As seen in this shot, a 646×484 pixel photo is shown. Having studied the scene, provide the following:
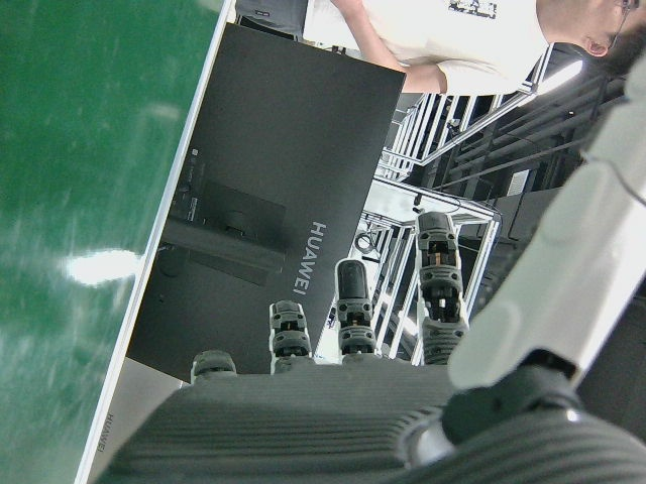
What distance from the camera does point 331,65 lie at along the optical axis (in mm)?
599

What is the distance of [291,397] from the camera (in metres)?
0.086

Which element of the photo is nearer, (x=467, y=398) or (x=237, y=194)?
(x=467, y=398)

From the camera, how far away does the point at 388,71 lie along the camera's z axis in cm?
59.0

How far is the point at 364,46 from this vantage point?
3.976 ft

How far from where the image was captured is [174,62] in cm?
21.0

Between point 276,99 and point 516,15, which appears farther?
point 516,15

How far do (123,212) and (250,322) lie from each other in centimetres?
48.2

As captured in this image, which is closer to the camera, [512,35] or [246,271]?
[246,271]

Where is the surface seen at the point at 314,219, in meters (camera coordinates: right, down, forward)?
(-0.013, -0.035, 0.633)

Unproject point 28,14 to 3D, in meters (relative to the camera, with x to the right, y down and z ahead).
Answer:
(-0.072, -0.056, 0.113)

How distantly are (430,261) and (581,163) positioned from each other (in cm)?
12.1

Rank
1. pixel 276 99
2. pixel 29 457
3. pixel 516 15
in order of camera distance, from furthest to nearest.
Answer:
1. pixel 516 15
2. pixel 276 99
3. pixel 29 457

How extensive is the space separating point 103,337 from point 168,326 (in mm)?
492

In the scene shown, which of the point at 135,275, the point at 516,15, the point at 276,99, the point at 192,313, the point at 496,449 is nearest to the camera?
the point at 496,449

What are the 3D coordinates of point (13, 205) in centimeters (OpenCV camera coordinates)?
(-8.8, -1.1, 13.2)

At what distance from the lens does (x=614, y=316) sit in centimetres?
6.9

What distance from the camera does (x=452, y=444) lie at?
7.4 cm

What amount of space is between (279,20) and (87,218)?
1202 mm

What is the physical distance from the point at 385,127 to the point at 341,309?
418 millimetres

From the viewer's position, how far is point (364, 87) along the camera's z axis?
1.956ft

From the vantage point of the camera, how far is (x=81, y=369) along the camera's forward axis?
223 mm

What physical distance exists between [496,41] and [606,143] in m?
1.253
